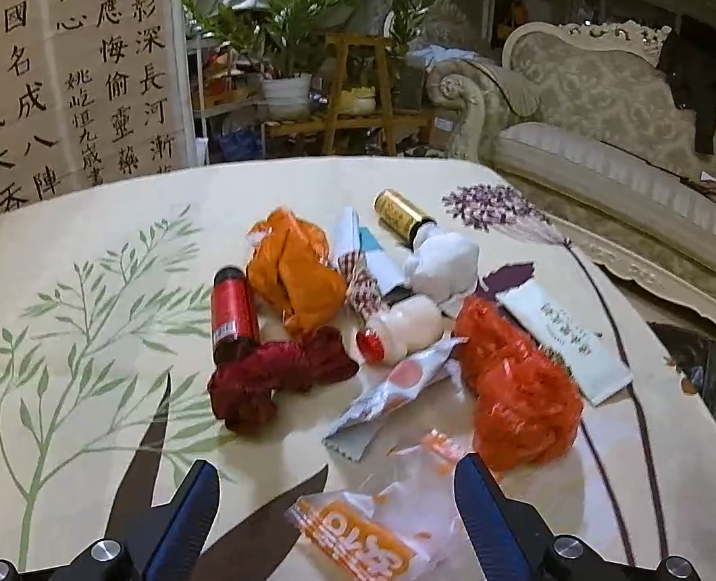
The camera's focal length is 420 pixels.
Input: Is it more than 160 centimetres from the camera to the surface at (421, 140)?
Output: Yes.
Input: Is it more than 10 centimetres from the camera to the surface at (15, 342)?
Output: Yes.
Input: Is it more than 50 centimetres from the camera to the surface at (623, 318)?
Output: No.
